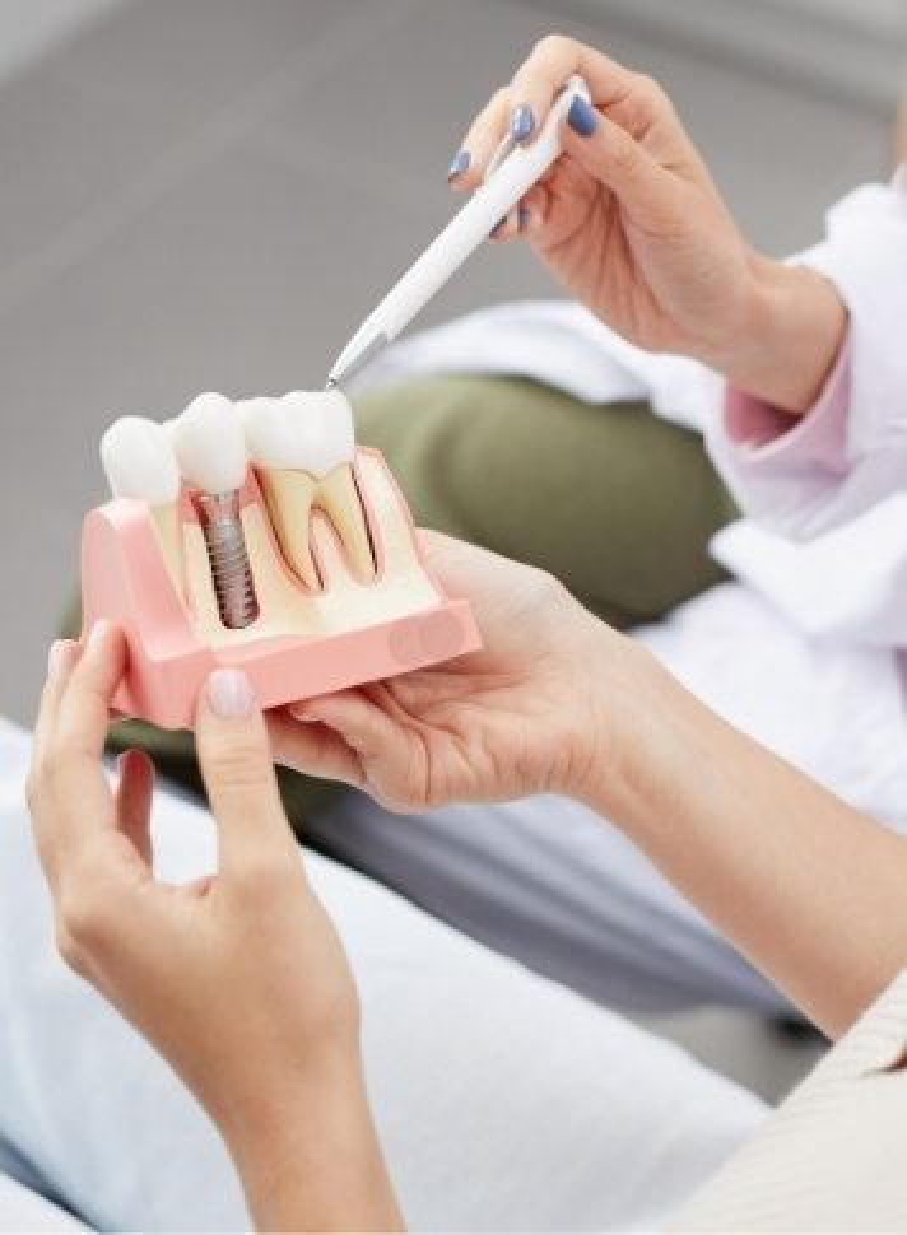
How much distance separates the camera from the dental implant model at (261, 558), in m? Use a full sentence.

The distance between the lens and the dental implant model at (261, 558) is 0.836 m.

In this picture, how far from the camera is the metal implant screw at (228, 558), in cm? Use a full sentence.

The distance from the camera to the metal implant screw at (228, 558) is 82.5 cm.

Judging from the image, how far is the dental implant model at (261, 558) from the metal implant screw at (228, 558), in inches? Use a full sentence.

A string stretched from the dental implant model at (261, 558) to the metal implant screw at (228, 558) would measure 0.5 in.

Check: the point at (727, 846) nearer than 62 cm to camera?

no

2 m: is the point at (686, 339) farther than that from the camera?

no

